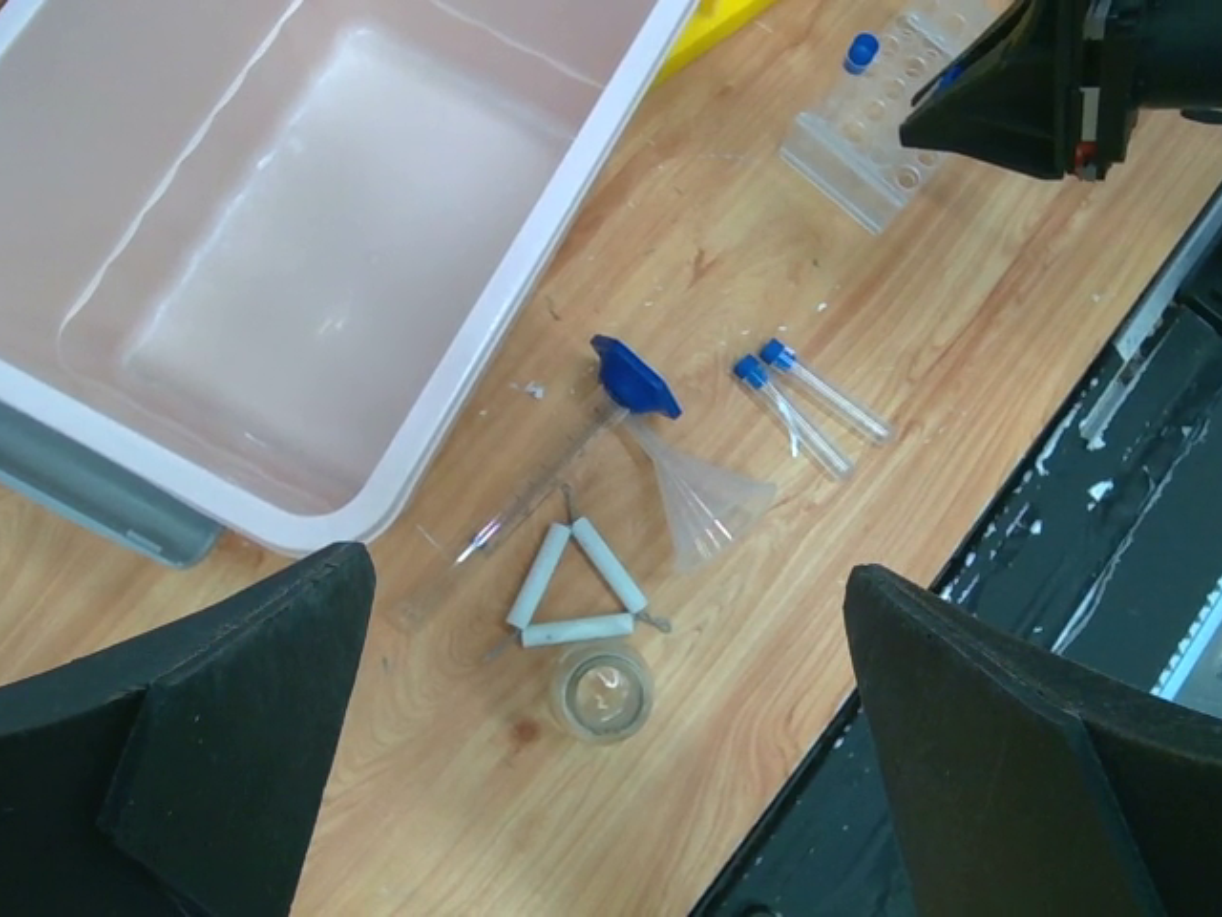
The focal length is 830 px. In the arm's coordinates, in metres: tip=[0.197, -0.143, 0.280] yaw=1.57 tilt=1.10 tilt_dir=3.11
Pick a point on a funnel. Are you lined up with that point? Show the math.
Funnel: at (715, 501)
Going straight down, the gripper lands at: (575, 625)
Error right in the picture ~ 0.071 m
Error up in the picture ~ 0.065 m
Picture right, in the arm's axes = (cos(yaw), sin(yaw)) = (cos(1.57), sin(1.57)) = (0.001, 1.000)
Picture up, in the arm's axes = (-sin(yaw), cos(yaw)) = (-1.000, 0.001)
Move = error right * picture right + error up * picture up = 0.071 * (0.001, 1.000) + 0.065 * (-1.000, 0.001) = (-0.065, 0.071) m
New position = tip + move = (0.197, -0.143) + (-0.065, 0.071) = (0.132, -0.072) m
Length of the move = sqrt((-0.065)**2 + 0.071**2) = 0.096 m
Lined up (within 0.02 m)? 0.096 >= 0.02, so no
